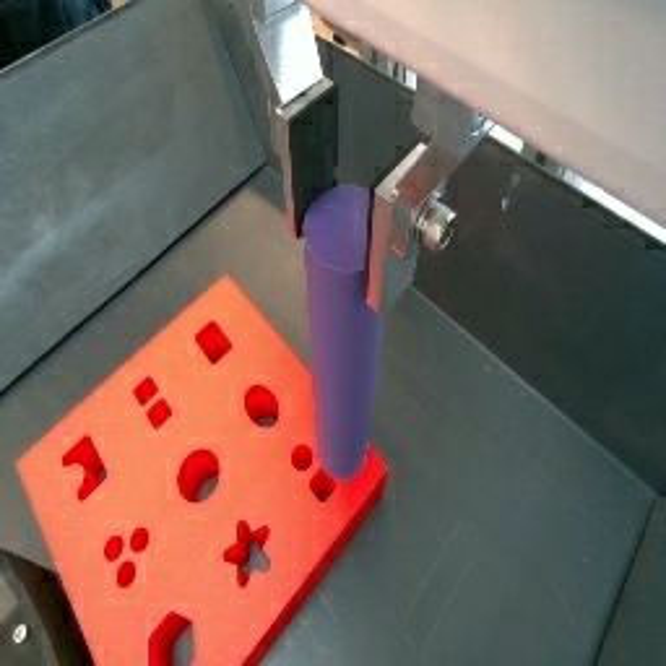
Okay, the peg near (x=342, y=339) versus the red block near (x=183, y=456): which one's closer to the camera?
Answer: the peg
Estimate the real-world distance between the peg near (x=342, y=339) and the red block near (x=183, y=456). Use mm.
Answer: 233 mm
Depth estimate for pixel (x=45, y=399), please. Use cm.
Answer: 43 cm
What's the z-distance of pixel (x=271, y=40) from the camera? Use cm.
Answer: 12 cm
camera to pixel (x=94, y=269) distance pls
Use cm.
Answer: 47 cm
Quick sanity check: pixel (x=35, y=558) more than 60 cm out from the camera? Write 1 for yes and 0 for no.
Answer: 0
